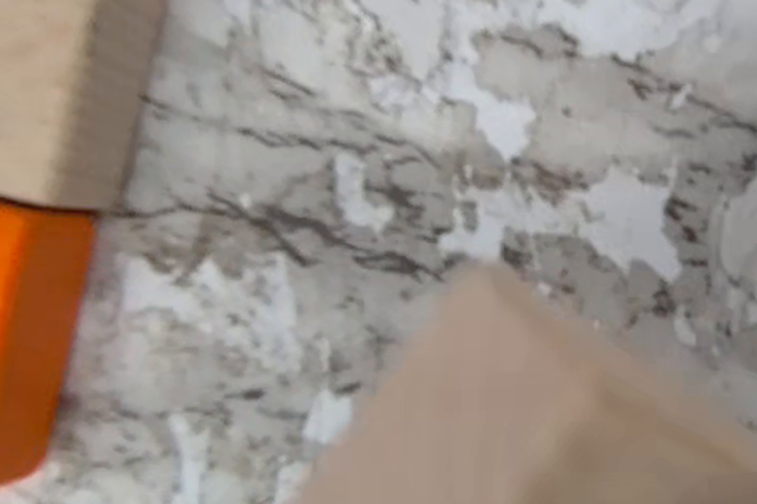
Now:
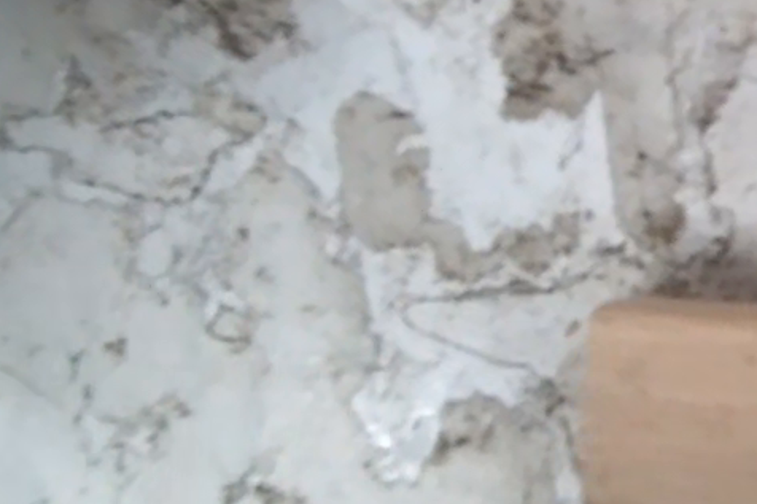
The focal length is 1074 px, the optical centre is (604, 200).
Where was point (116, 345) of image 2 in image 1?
out of view
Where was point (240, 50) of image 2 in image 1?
out of view
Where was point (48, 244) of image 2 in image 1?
out of view
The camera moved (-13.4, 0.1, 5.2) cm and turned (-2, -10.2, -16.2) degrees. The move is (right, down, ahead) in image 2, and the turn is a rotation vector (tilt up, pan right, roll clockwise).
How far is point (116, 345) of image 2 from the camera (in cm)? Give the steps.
Same point in image 1: out of view, so can't triangulate
Depth by eye ≈ 11.3 cm
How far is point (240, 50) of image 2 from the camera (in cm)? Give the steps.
Same point in image 1: out of view, so can't triangulate
Depth by eye ≈ 11.1 cm
